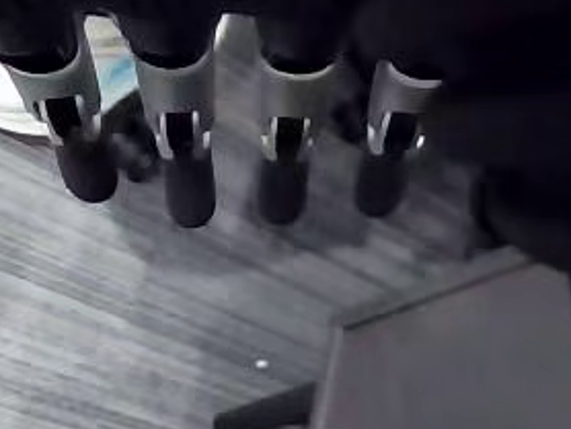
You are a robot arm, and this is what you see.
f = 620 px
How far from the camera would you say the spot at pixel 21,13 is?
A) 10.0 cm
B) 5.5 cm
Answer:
A
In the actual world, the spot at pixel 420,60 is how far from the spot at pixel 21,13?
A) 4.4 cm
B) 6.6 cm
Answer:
B
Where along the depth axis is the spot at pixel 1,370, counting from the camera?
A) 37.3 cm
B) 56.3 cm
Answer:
B
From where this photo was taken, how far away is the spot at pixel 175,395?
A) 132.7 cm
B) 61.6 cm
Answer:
B
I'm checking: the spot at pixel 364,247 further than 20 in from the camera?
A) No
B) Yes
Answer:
B
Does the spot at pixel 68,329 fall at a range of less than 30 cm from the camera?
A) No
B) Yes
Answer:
A
